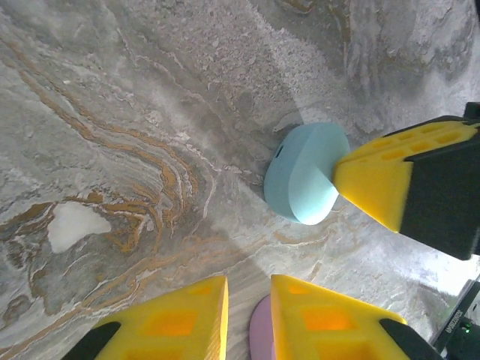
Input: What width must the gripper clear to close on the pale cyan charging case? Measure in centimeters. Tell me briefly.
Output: roughly 3.4cm
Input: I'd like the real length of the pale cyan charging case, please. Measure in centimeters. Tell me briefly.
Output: Roughly 5.4cm at its longest.
